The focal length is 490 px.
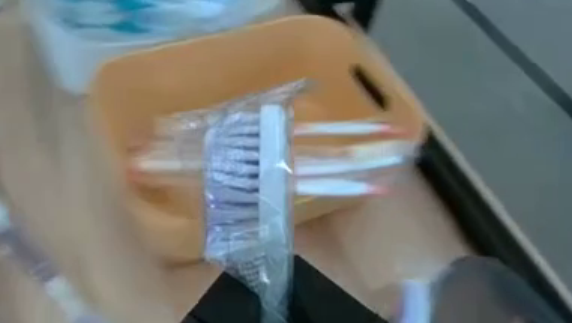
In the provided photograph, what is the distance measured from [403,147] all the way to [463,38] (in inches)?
77.96

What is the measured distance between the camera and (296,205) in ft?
1.042

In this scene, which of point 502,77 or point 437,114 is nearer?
point 437,114

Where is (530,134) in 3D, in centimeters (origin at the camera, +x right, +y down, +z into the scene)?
(83.6, -8.9, 181.3)

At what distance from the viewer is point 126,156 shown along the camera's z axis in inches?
12.85

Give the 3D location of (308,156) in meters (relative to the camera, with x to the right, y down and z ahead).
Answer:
(0.014, -0.002, 0.325)

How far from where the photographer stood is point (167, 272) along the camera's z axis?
0.320 meters

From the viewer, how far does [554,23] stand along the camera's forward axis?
2286 mm

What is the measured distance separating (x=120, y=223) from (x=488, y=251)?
0.267 m

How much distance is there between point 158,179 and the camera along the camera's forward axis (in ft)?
1.089

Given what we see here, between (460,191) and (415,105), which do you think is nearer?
(415,105)

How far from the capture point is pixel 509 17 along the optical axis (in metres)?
2.265

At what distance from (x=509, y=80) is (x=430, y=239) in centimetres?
180.3

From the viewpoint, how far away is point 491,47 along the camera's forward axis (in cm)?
211.2

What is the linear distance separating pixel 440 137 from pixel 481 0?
2.137 meters

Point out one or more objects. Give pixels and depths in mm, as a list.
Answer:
- wrapped toothbrush (245, 190): 99 mm

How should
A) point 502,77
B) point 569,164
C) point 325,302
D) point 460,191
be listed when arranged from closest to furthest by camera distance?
point 325,302
point 460,191
point 569,164
point 502,77

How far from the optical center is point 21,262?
11.91 inches
